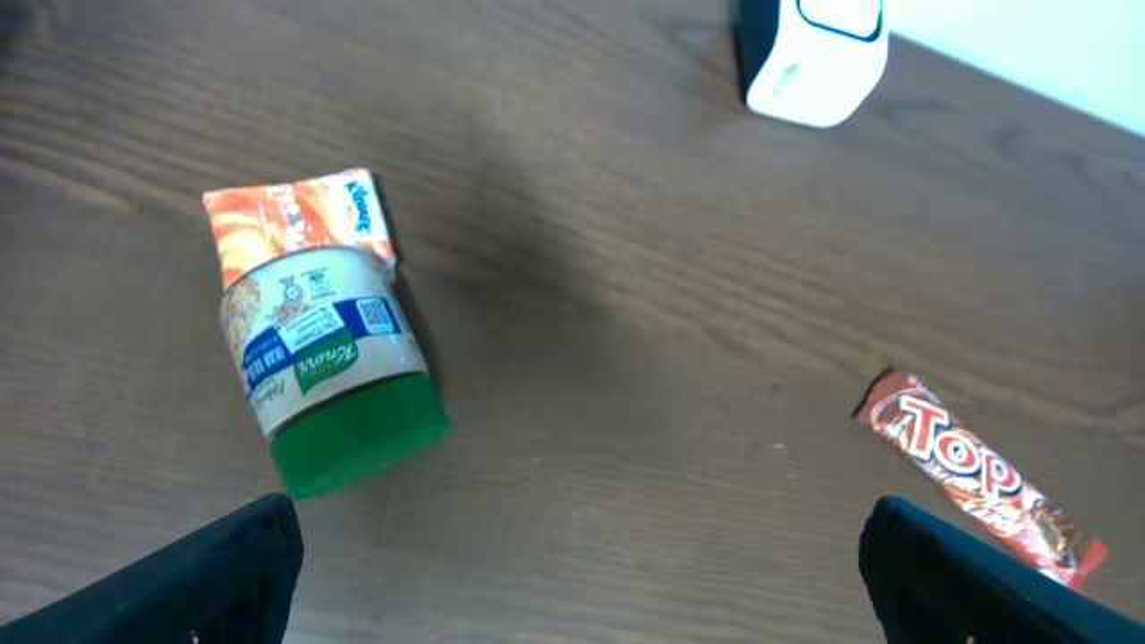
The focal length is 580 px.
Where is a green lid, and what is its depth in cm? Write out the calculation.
Position in the image: (360, 432)
Edge pixels: (280, 468), (439, 400)
Apparent size = sqrt((439 - 280)**2 + (468 - 400)**2) = 173 px
Actual size ~ 6.2 cm
Distance = focal length * actual size / apparent size = 580 * 6.2 / 173 = 20.8 cm
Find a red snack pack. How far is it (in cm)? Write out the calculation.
Position in the image: (904, 412)
Edge pixels: (873, 385), (1087, 573)
Apparent size = sqrt((1087 - 873)**2 + (573 - 385)**2) = 285 px
Actual size ~ 17.2 cm
Distance = focal length * actual size / apparent size = 580 * 17.2 / 285 = 35.0 cm
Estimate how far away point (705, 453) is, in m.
0.319
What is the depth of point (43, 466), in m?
0.227
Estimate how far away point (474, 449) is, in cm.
28.2
